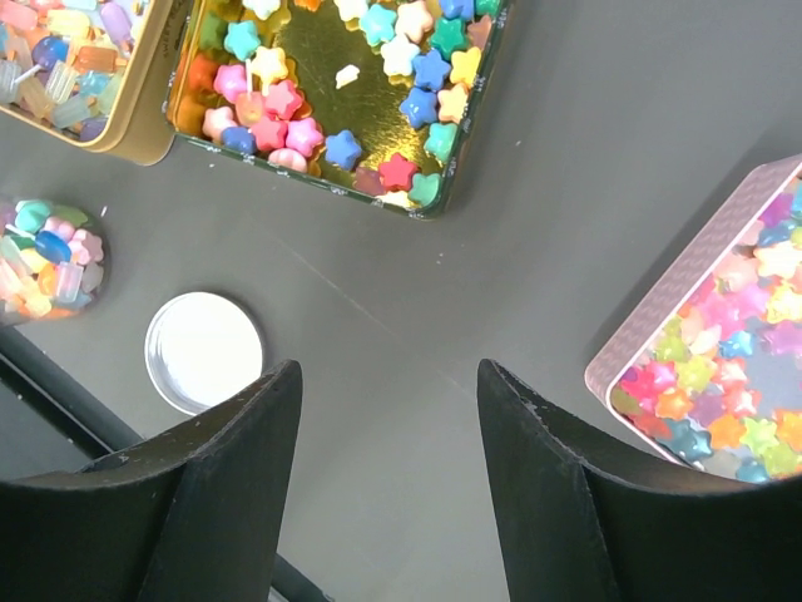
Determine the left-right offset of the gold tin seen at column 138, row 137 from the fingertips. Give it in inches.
6.4 in to the left.
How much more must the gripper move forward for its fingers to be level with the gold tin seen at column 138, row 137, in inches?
7.9 in.
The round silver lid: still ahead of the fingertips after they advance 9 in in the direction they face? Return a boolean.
False
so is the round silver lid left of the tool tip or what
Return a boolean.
True
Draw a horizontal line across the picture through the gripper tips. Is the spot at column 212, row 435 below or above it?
Below.
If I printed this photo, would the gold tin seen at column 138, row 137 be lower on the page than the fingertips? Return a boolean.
False.
